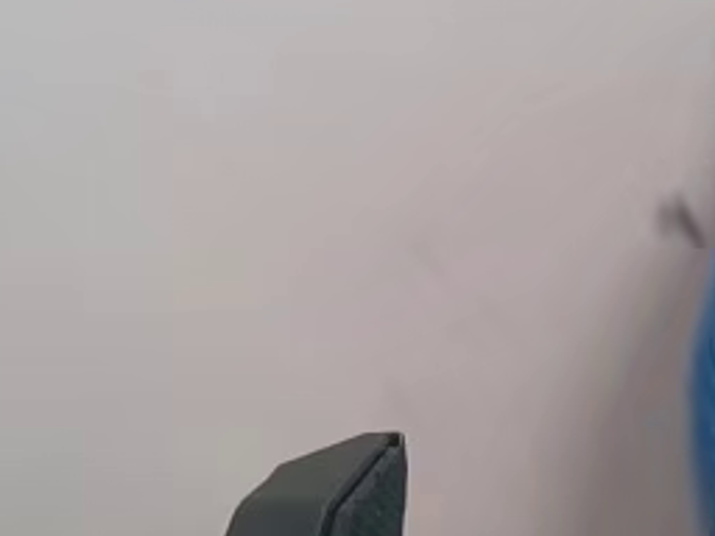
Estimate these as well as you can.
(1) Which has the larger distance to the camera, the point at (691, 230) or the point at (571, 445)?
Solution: The point at (691, 230).
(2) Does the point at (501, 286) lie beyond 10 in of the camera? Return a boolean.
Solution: False
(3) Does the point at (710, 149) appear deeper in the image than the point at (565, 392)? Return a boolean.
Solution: True
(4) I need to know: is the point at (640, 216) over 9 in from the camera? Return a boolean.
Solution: False
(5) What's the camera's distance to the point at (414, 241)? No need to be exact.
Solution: 6 in.
